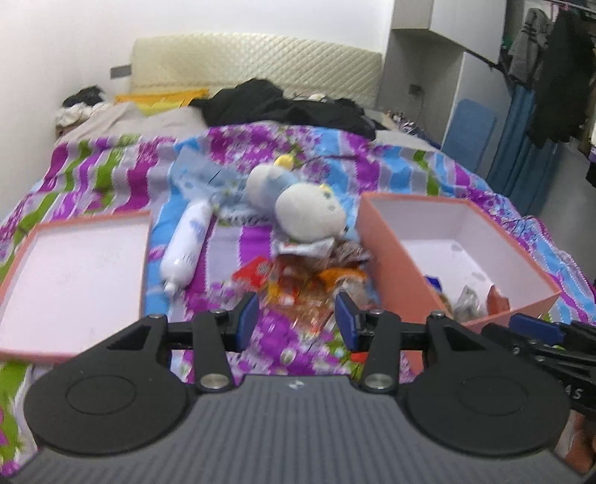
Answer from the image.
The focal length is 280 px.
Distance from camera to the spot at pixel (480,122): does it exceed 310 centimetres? No.
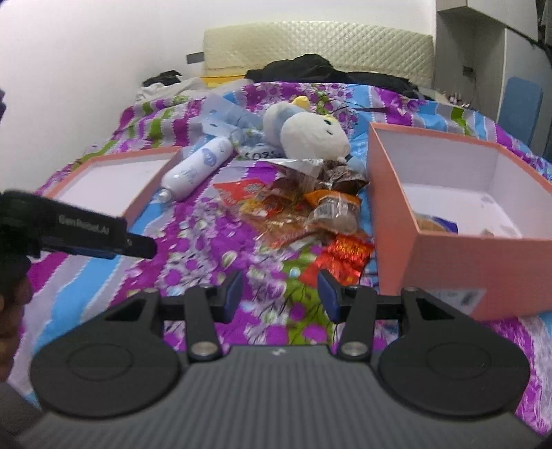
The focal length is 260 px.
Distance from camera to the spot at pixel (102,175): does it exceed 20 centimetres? Yes.
